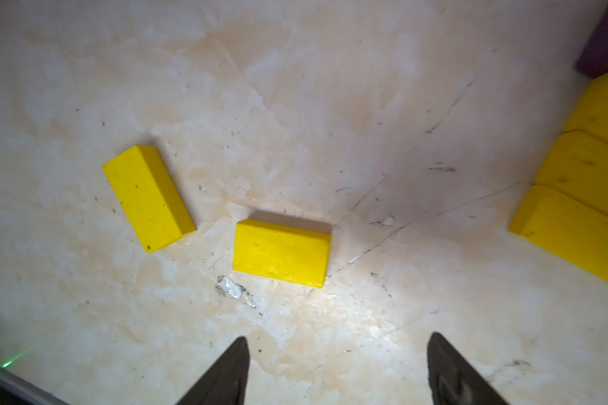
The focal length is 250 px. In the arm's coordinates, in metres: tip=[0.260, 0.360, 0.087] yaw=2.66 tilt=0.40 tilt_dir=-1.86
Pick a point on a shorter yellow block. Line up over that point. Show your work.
Shorter yellow block: at (563, 226)
Going straight down, the gripper lands at: (341, 286)
Gap right in the picture ~ 0.128 m
Gap up in the picture ~ 0.043 m
Picture right, in the arm's axes = (cos(yaw), sin(yaw)) = (cos(2.66), sin(2.66)) = (-0.886, 0.463)
Picture up, in the arm's axes = (-sin(yaw), cos(yaw)) = (-0.463, -0.886)
Move = gap right * picture right + gap up * picture up = 0.128 * (-0.886, 0.463) + 0.043 * (-0.463, -0.886) = (-0.133, 0.021) m
Target = tip + move = (0.260, 0.360) + (-0.133, 0.021) = (0.127, 0.381) m
Distance to move = sqrt((-0.133)**2 + 0.021**2) = 0.135 m
Lined up already (within 0.02 m)? 0.135 >= 0.02, so no
